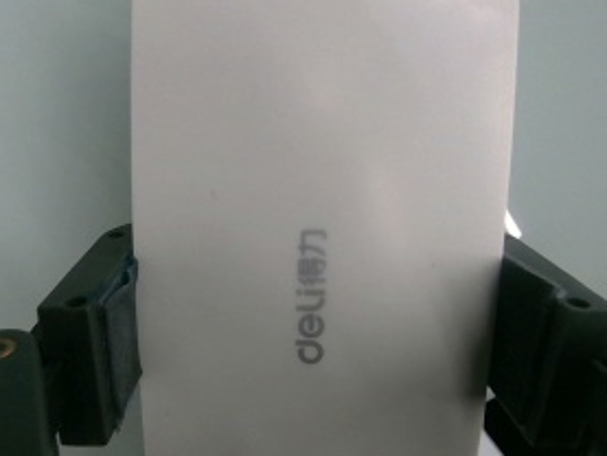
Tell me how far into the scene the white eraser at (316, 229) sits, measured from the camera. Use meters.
0.084 m.

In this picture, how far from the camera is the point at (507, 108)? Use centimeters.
8.4 cm, roughly.

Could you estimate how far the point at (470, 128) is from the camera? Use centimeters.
Its depth is about 8.4 cm.

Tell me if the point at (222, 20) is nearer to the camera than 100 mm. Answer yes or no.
yes

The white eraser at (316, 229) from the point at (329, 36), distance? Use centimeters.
I get 3.2 cm.

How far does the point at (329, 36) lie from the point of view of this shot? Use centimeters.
8.1 cm.

